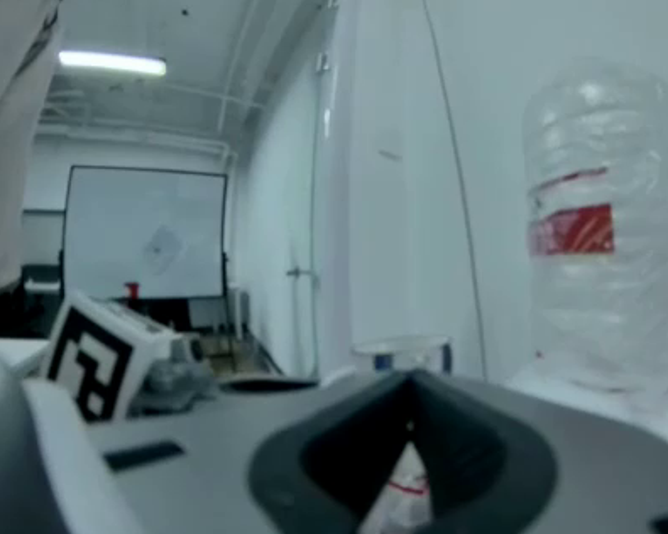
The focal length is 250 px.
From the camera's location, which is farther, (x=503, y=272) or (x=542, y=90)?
(x=503, y=272)

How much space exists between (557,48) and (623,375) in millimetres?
676

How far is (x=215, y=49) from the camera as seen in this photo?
230.1 centimetres

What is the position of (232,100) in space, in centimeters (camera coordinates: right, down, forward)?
(-145.2, -213.9, 306.3)

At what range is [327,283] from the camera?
2.269 feet

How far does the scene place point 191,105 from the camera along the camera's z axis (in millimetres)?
3036

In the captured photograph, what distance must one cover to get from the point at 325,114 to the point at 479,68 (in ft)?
1.53

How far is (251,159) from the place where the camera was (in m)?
3.68

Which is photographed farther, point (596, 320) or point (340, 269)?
point (340, 269)

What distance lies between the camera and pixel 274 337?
2449mm

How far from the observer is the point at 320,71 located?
0.76 m

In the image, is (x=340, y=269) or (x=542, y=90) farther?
(x=340, y=269)

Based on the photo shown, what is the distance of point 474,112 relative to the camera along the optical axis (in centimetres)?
53.5

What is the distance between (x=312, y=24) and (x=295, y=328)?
2734 millimetres

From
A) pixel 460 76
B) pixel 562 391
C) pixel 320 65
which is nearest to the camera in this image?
pixel 562 391

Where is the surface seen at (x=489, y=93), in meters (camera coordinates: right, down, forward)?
(0.373, -0.452, 0.486)

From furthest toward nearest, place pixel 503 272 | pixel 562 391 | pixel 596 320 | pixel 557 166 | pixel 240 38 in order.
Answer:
pixel 240 38, pixel 503 272, pixel 562 391, pixel 557 166, pixel 596 320

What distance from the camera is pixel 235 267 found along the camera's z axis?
4.23 m

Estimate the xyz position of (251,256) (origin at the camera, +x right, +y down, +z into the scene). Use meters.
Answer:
(-1.085, -0.136, 3.413)

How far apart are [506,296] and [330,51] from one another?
93.7 centimetres

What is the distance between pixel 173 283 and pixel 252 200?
1.84 meters

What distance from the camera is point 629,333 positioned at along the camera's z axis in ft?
0.49

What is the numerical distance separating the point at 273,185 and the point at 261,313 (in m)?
1.43
